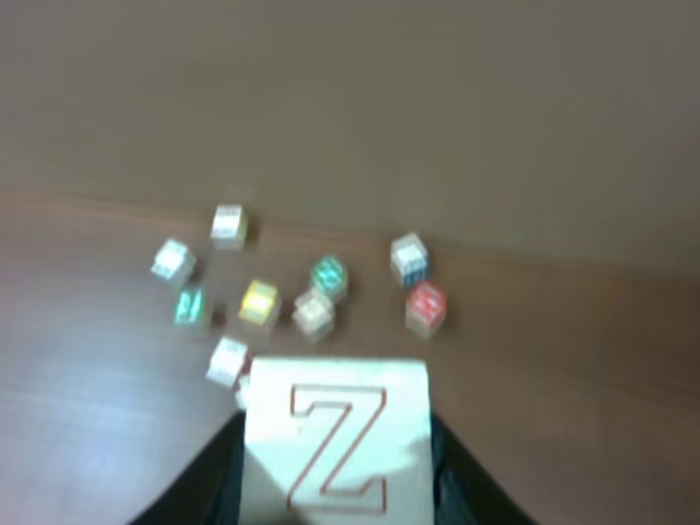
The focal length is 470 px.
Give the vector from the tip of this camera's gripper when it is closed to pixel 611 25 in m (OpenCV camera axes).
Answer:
(0.167, -0.183, 0.203)

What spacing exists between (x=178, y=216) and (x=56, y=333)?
195mm

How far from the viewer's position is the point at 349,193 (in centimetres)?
50.5

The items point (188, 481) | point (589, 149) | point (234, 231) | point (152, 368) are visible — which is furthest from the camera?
point (234, 231)

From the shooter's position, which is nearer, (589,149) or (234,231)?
(589,149)

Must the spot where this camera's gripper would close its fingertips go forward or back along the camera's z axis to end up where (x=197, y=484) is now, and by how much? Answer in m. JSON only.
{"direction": "back", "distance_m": 0.031}

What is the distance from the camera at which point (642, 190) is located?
416 millimetres

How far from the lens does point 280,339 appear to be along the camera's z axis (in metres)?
0.51

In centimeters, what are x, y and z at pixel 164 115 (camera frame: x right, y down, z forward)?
(-18.2, -14.3, 45.7)

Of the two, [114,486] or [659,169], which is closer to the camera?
[659,169]

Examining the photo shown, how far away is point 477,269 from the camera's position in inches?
21.08

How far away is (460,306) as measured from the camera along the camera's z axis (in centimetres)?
51.4

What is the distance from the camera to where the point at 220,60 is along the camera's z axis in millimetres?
384

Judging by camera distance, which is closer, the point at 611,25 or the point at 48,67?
the point at 611,25

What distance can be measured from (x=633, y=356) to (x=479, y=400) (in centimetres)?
16.3

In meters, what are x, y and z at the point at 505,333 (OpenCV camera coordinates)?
(0.161, 0.074, 0.495)

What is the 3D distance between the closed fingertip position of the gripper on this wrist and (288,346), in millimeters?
417

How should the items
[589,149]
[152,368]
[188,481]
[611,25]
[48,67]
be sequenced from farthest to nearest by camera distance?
[152,368]
[48,67]
[589,149]
[611,25]
[188,481]

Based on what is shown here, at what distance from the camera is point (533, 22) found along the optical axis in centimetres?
30.6

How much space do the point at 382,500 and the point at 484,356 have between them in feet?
1.42

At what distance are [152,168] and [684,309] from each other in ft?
1.96

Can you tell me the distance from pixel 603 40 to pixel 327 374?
325mm

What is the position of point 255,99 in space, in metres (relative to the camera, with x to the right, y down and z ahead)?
(-0.083, -0.144, 0.415)

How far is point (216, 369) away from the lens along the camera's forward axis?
466 millimetres

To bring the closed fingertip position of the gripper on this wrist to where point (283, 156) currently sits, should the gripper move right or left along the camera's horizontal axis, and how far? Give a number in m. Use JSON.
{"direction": "left", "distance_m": 0.064}

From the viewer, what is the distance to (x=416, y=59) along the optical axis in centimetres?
34.7

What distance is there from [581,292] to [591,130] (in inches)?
8.07
